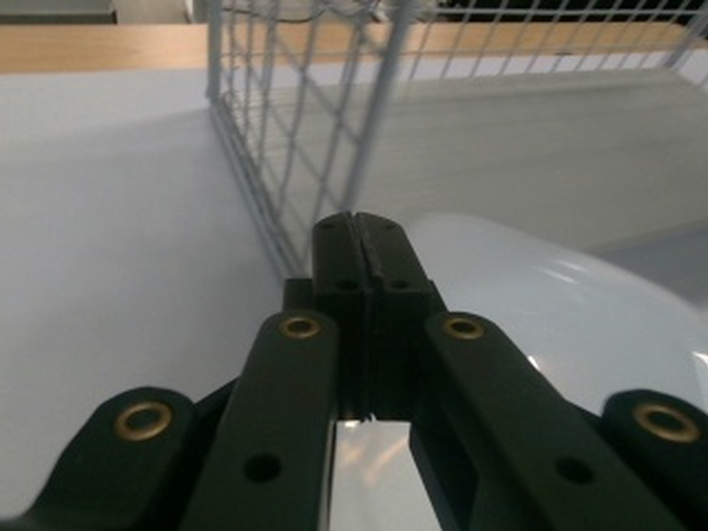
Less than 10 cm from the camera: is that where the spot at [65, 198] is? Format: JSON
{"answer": false}
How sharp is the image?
Somewhat soft and blurry.
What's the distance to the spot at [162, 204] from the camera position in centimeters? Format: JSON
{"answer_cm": 21.9}
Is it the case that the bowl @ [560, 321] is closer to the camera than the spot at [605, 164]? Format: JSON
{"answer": true}
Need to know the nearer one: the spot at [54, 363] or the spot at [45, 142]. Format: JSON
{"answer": "spot at [54, 363]"}
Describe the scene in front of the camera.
A black gripper with brass-coloured rings at its joints points out over a pale surface. A grey wire mesh basket or rack stands ahead of it, and a glossy white rounded dish-like object sits below and to the right. A strip of light wood runs along the back.
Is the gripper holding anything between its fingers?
No, its fingers are closed together with nothing visible between them.
